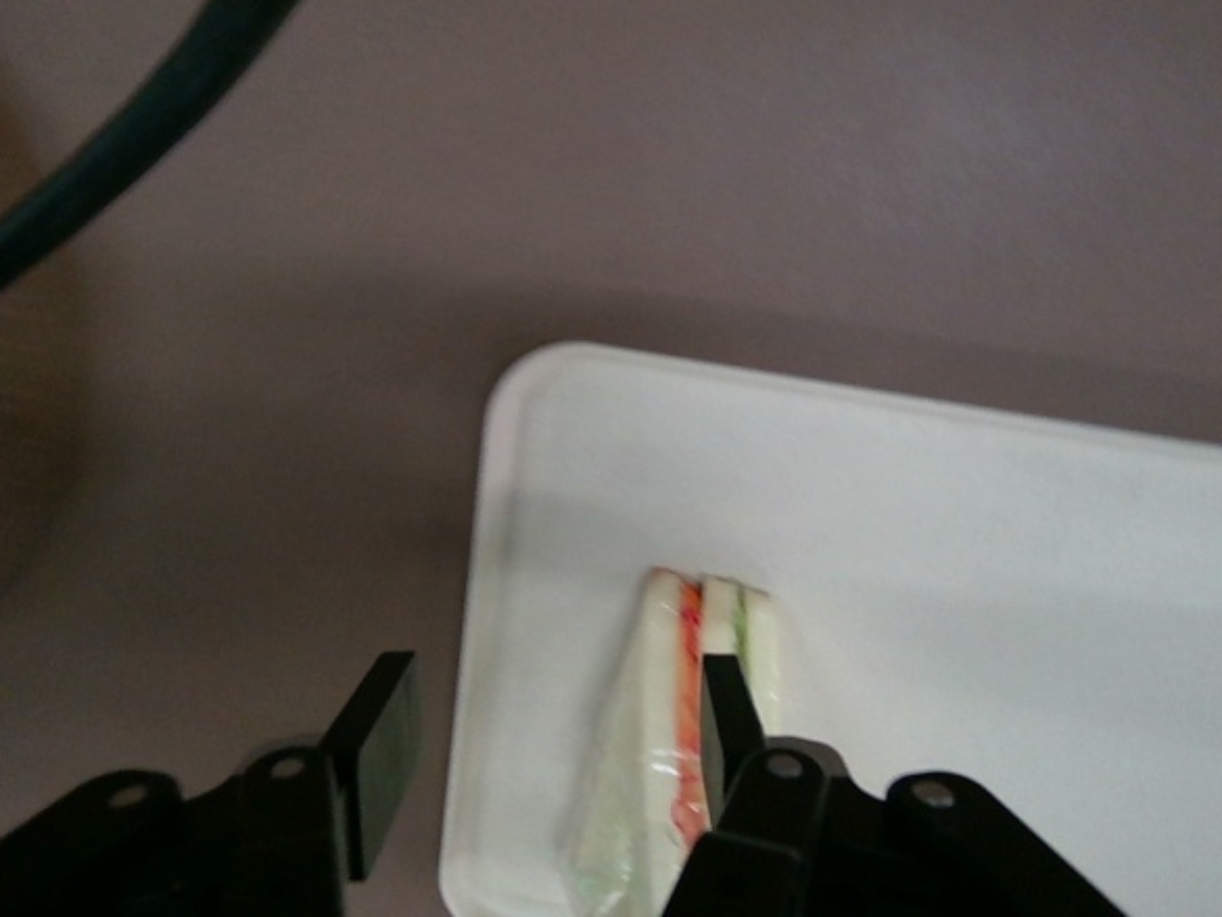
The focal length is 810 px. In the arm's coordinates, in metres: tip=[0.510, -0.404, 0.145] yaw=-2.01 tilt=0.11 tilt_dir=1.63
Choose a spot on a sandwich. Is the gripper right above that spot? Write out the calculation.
Sandwich: pixel (682, 730)
Where the gripper would land: (626, 484)
Gap right in the image ≈ 0.021 m
Gap up in the image ≈ -0.090 m
Image right, in the arm's axes = (cos(yaw), sin(yaw)) = (cos(-2.01), sin(-2.01)) = (-0.425, -0.905)
Image up, in the arm's axes = (-sin(yaw), cos(yaw)) = (0.905, -0.425)
Move = gap right × image right + gap up × image up = 0.021 × (-0.425, -0.905) + (-0.090) × (0.905, -0.425) = (-0.090, 0.019) m
New position = tip + move = (0.510, -0.404) + (-0.090, 0.019) = (0.420, -0.385) m
Length of the move = √((-0.090)² + 0.019²) = 0.092 m
Lined up (within 0.02 m)? 0.092 ≥ 0.02, so no
